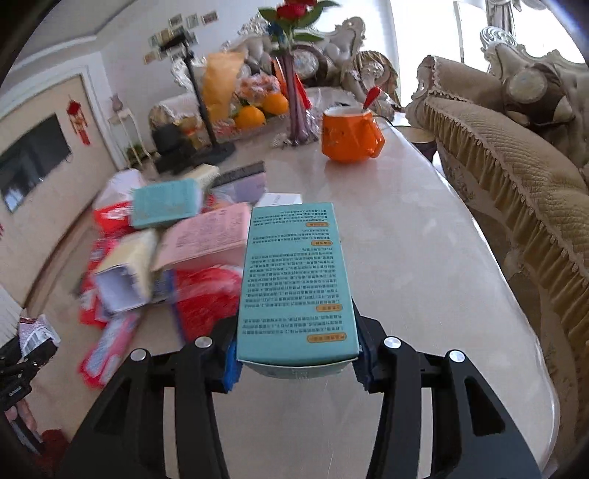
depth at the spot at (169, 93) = 2173 mm
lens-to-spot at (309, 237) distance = 106 mm
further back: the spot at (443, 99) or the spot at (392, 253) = The spot at (443, 99)
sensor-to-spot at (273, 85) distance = 687 mm
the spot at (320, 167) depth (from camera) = 353 mm
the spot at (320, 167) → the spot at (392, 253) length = 209 mm
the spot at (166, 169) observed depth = 515 mm
